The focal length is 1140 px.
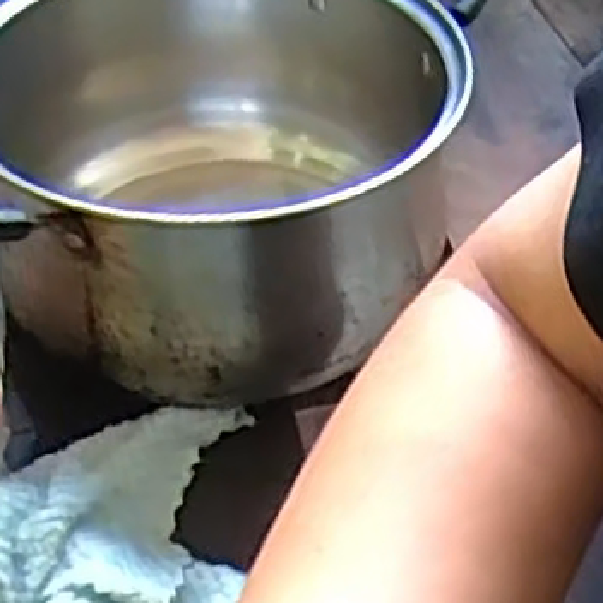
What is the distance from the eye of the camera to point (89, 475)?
0.53 metres

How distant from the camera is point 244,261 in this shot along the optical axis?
509 mm

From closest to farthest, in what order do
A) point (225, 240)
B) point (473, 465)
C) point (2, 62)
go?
point (473, 465) < point (225, 240) < point (2, 62)

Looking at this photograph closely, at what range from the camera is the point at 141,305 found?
52.5 cm

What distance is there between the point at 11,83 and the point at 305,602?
1.383 feet

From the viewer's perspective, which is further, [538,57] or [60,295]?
[538,57]

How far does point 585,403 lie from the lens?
0.33 meters

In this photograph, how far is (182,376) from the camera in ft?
1.81

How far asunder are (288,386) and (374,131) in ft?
0.59

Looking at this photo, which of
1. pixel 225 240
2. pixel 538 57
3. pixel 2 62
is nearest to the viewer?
pixel 225 240

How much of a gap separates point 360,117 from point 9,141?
0.20 meters

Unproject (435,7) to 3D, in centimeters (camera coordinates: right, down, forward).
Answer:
(7.4, -16.3, 62.2)

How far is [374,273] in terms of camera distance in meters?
0.54

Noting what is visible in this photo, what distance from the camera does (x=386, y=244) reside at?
0.54 metres

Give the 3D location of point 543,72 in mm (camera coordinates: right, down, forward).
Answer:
(165, -156, 761)

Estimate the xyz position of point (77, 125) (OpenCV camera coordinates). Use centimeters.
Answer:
(-12.9, -10.3, 68.2)

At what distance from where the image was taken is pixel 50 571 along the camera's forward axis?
48.7 centimetres

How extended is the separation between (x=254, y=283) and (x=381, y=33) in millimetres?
202

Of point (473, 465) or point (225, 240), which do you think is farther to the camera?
point (225, 240)

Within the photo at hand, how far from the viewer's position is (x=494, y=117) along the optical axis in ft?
2.40

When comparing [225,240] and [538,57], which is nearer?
[225,240]

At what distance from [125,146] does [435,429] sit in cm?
43.5

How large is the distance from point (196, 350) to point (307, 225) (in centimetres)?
8.5
